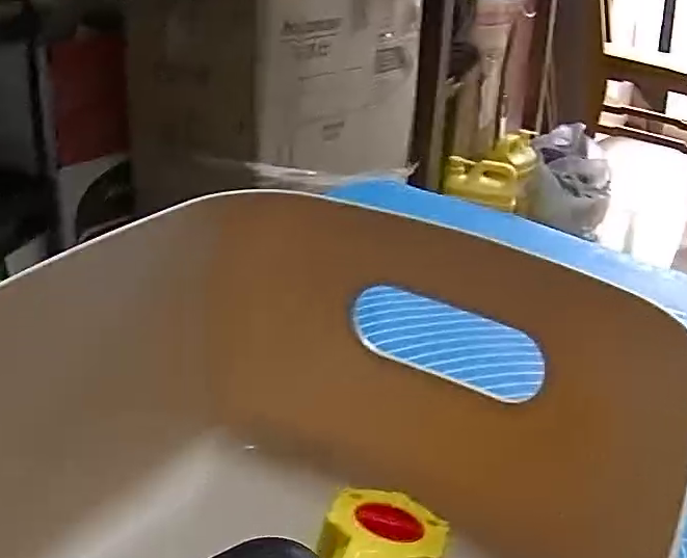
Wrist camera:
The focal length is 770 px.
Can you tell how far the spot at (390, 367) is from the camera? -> 31 centimeters
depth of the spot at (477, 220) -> 62 centimeters
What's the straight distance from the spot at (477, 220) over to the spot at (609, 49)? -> 147 centimeters
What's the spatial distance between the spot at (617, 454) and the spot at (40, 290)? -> 20 centimeters
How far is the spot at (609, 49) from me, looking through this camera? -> 186 centimeters
